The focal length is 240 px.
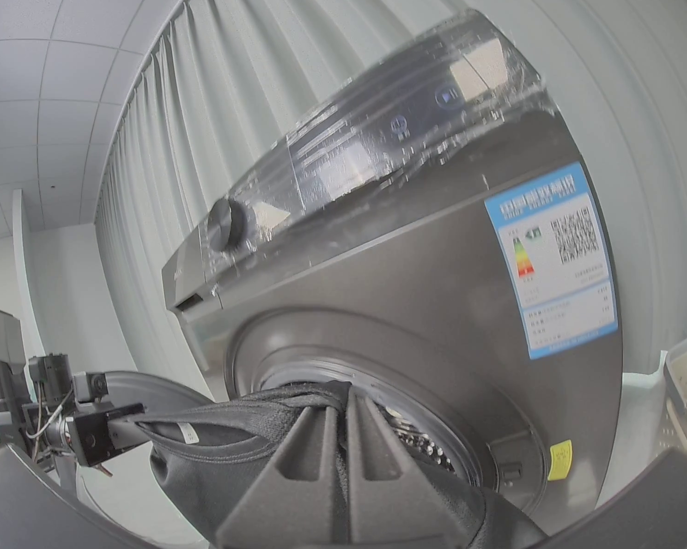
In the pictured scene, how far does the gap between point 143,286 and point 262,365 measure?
2.130 metres

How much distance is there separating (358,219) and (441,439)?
21.2 centimetres

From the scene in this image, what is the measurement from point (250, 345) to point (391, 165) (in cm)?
27.6

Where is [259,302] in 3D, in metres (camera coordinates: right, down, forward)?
(-0.091, 0.031, 0.253)

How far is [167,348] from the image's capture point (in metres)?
1.638

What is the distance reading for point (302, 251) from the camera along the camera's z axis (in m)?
0.203

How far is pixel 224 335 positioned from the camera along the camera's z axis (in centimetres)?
31.9

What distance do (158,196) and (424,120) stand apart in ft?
5.834

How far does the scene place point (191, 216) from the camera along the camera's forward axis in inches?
42.80

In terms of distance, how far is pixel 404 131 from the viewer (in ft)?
0.441

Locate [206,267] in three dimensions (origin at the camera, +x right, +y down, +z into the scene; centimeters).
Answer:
(-17.7, -0.7, 28.4)

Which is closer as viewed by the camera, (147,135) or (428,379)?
(428,379)

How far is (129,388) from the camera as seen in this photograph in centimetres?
28.3

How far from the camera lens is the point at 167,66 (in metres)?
1.072

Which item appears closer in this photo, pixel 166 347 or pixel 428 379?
pixel 428 379

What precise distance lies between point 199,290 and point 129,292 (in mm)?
2618

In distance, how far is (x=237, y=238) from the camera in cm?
23.1

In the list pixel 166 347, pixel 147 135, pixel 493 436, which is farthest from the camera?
pixel 166 347

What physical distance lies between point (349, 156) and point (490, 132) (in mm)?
94

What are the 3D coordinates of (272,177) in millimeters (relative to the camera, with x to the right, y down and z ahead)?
(-65, -89, 204)

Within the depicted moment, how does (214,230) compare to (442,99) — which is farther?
(214,230)

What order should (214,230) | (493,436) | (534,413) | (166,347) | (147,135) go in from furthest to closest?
(166,347) > (147,135) > (214,230) > (493,436) > (534,413)

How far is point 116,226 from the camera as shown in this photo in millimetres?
1975
